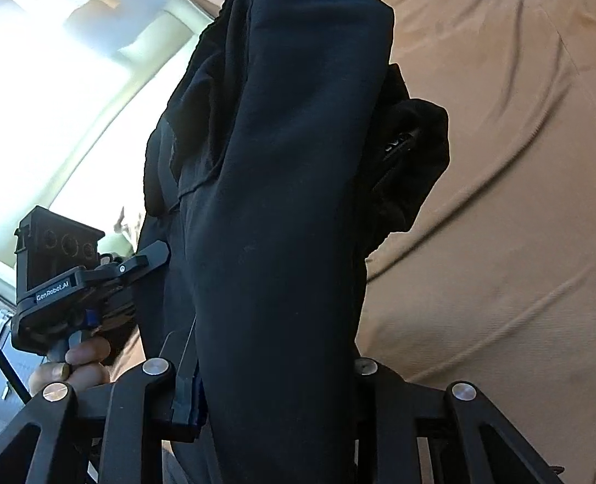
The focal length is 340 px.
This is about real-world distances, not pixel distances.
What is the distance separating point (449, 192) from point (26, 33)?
6.457 ft

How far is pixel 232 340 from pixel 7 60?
6.306ft

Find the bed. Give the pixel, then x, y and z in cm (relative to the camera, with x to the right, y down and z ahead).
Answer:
(537,175), at (20.0, -5.0, 23.2)

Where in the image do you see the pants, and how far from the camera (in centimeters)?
[278,175], 7.9 centimeters

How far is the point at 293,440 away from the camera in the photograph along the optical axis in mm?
67

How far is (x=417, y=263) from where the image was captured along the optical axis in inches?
11.31

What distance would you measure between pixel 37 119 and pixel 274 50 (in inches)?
65.10

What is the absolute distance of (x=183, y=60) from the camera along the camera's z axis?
1452mm

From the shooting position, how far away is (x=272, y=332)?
0.238 feet

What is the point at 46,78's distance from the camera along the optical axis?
1.171 metres

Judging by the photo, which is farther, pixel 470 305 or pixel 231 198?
pixel 470 305

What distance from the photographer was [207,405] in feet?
0.245

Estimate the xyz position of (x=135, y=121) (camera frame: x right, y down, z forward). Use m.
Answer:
(-0.673, -0.505, 1.270)

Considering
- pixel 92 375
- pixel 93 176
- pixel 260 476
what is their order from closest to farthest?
pixel 260 476 < pixel 92 375 < pixel 93 176

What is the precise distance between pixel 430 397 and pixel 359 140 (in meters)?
0.065

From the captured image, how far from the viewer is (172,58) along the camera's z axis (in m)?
1.417

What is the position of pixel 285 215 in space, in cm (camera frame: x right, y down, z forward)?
(-0.3, -0.6, 7.6)

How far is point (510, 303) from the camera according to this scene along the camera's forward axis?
0.668 feet

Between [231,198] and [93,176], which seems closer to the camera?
[231,198]
